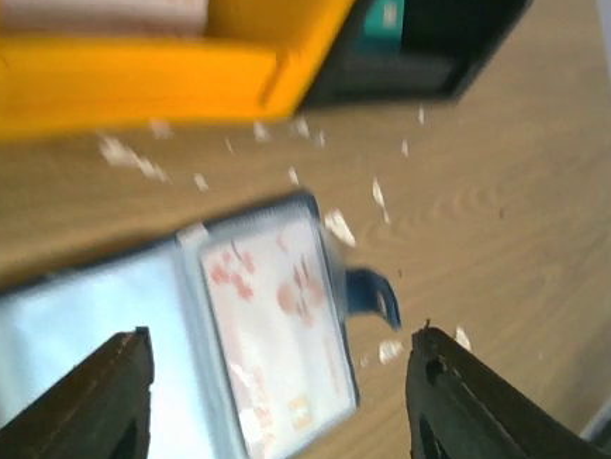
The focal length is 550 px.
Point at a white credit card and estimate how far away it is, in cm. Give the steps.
Pixel: (265, 278)
Edge pixels: (256, 235), (306, 443)
Span in the image = √((306 - 256)² + (443 - 235)²) = 214 px
Real span ≈ 8.7 cm
Distance = focal length × real span / span in the image = 550 × 8.7 / 214 = 22.4 cm
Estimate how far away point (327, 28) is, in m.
0.186
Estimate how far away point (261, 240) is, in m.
0.221
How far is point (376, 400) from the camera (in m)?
0.269
